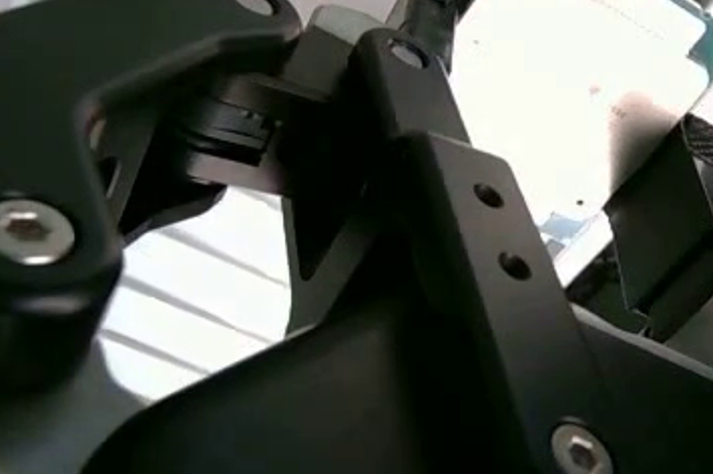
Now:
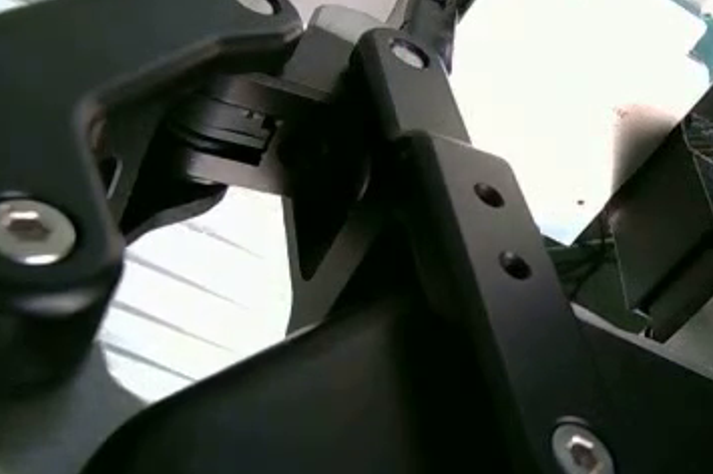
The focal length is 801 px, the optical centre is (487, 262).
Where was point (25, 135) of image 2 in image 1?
on the gripper
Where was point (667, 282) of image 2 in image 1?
on the gripper
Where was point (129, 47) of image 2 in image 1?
on the gripper
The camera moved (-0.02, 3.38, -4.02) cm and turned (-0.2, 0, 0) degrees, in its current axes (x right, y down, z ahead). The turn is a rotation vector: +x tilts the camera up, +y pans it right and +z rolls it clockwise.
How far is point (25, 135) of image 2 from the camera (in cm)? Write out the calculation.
Same point in image 1: it moves with the camera, so can't triangulate
Depth ≈ 7.1 cm
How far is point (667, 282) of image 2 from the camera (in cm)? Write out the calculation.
Same point in image 1: it moves with the camera, so can't triangulate
Depth ≈ 14.8 cm
